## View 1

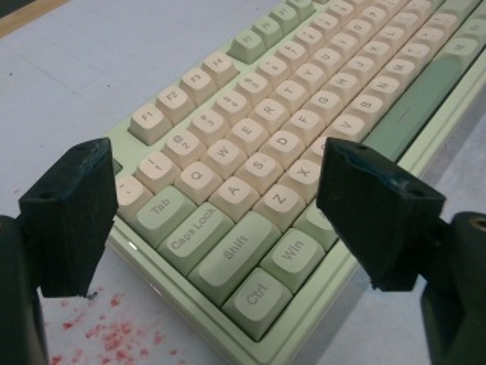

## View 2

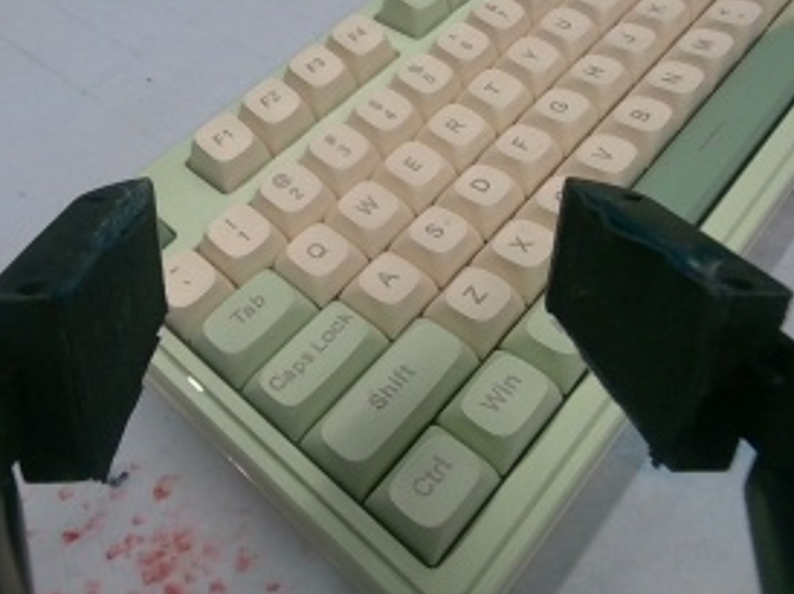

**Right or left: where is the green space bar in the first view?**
right

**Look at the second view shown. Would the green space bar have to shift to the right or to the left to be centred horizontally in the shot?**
left

